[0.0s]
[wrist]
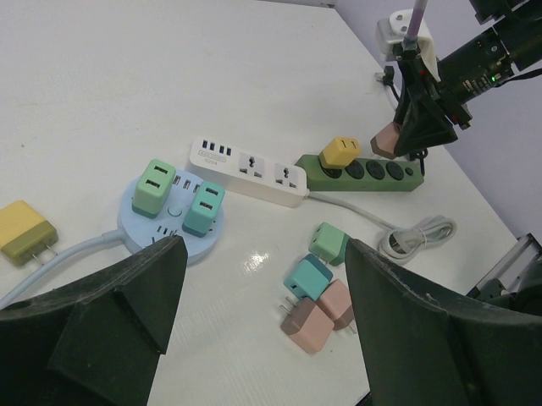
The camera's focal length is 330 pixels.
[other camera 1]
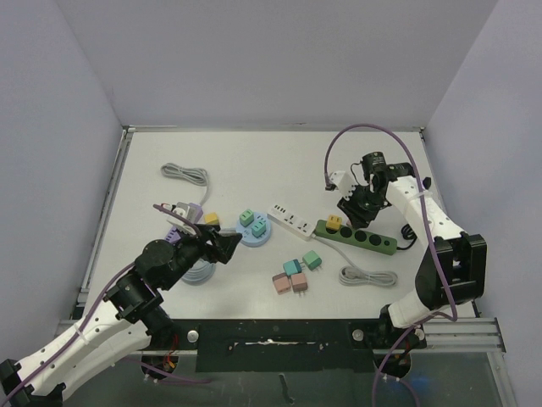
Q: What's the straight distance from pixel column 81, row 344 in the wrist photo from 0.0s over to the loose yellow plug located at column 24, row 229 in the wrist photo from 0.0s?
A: About 273 millimetres
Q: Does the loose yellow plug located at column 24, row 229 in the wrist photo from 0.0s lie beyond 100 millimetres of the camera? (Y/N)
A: Y
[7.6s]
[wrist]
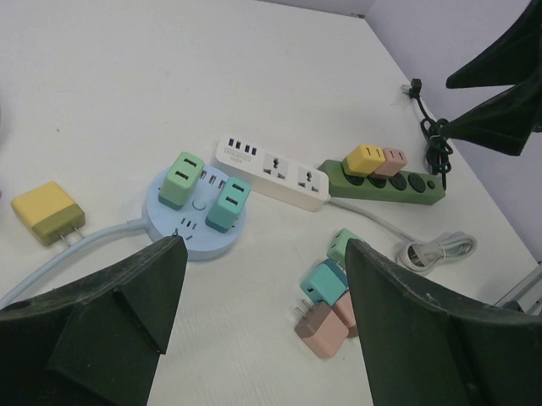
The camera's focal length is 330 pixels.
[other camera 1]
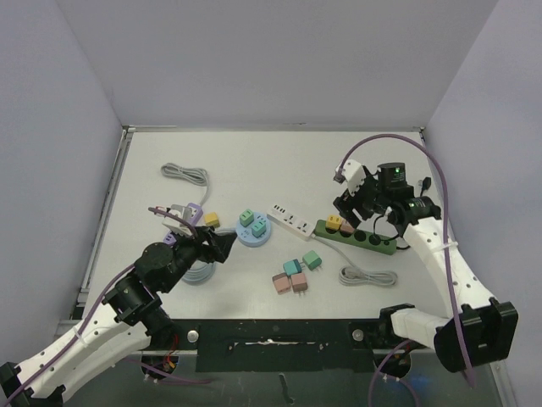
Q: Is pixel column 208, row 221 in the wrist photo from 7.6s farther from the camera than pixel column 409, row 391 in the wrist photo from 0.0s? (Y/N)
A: Y
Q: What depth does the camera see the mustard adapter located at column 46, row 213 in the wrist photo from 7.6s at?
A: About 285 millimetres
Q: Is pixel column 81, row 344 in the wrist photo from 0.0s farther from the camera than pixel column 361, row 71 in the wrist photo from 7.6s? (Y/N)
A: N
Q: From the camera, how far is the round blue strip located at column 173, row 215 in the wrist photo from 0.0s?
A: About 343 millimetres
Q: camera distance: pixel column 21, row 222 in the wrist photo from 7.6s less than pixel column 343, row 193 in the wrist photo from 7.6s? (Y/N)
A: Y
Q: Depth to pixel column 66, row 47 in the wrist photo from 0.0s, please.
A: About 428 millimetres
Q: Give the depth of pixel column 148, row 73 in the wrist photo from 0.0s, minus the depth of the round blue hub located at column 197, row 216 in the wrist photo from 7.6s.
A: 122 millimetres
